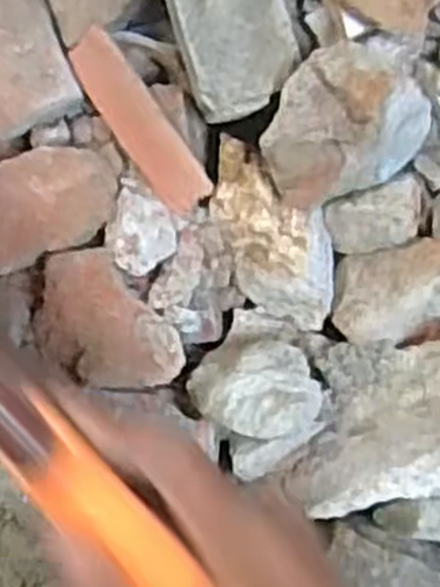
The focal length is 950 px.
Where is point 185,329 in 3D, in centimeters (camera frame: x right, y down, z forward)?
(-2.3, 2.3, 63.0)

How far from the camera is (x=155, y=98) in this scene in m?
0.614

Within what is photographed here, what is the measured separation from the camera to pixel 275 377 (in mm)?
593

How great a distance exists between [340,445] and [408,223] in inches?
5.82

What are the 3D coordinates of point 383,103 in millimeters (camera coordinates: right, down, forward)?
(97, -114, 576)

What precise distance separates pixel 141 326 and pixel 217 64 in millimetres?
171

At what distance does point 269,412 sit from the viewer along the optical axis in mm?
572

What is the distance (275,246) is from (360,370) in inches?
3.94

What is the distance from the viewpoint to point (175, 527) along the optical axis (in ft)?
1.151

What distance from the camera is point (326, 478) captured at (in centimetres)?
61.8

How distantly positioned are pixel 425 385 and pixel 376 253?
9.3 cm

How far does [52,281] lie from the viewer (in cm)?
60.5

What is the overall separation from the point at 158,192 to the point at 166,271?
0.052 meters

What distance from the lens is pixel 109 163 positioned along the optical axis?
2.050 feet

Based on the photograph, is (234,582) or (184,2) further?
(184,2)

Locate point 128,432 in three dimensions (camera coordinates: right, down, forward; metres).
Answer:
(-0.036, 0.053, 0.367)

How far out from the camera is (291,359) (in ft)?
1.993

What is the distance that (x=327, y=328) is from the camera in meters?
0.647

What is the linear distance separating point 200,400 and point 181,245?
100 millimetres
